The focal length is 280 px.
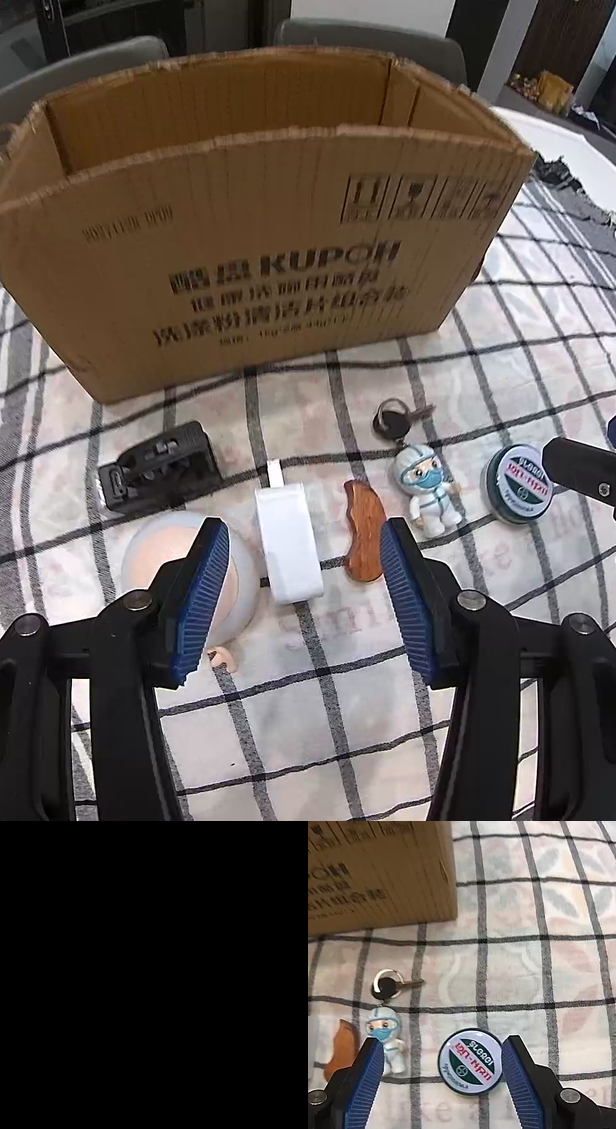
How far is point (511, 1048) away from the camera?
0.353 feet

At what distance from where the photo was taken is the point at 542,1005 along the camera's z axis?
0.700 feet

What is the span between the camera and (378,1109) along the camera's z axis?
7.77 inches

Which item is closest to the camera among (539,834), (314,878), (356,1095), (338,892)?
(356,1095)

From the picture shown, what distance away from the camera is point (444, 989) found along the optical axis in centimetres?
22.3

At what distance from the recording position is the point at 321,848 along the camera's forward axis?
0.132 metres

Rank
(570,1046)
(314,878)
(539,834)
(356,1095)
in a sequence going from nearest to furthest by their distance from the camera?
(356,1095) < (314,878) < (570,1046) < (539,834)

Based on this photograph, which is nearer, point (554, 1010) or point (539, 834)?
point (554, 1010)

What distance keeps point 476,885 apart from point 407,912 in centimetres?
7.6

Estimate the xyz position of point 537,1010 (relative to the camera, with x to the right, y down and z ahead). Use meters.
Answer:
(0.060, 0.028, 0.212)

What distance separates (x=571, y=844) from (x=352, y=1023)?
28.1 centimetres

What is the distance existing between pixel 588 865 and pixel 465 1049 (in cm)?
21.7

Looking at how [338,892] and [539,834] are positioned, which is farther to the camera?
[539,834]

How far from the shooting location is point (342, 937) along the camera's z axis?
24.5 cm

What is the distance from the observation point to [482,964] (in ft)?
0.745

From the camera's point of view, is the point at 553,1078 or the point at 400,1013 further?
the point at 400,1013

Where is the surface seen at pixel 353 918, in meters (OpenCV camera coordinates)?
(-0.091, -0.047, 0.217)

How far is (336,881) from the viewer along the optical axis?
0.539 ft

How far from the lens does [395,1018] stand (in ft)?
0.662

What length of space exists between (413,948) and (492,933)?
0.226 feet

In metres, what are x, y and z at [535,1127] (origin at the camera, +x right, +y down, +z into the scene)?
(0.023, 0.046, 0.073)

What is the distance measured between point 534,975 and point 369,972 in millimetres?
140

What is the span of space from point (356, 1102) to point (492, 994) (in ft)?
0.508
